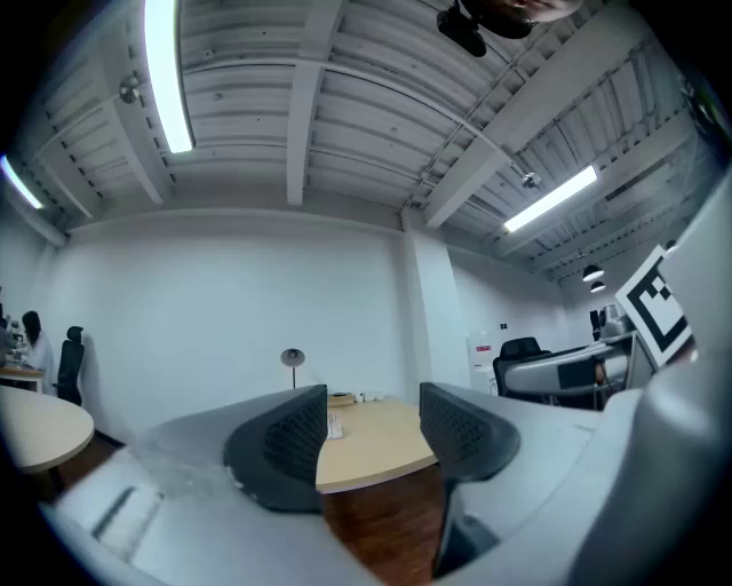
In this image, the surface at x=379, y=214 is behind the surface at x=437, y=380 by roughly 1.7 ft.
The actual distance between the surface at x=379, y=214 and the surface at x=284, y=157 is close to 4.0 ft.
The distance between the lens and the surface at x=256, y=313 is 4.3 ft.
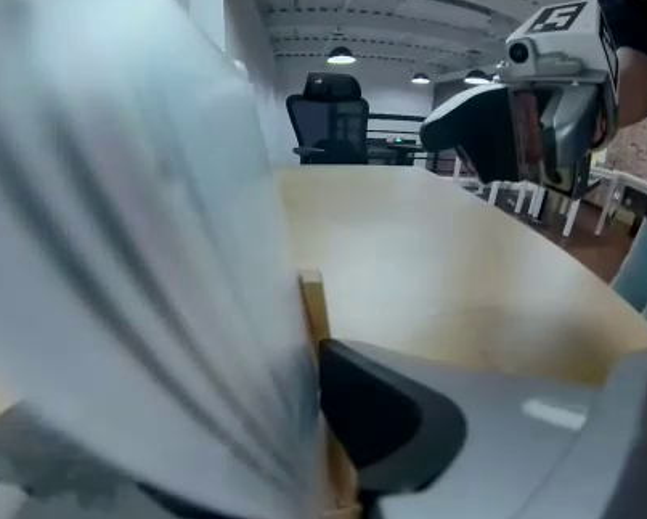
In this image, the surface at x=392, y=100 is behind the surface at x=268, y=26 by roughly 4.3 ft.
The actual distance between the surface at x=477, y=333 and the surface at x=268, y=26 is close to 15.8 ft.
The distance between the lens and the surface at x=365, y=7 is 8.7 ft.
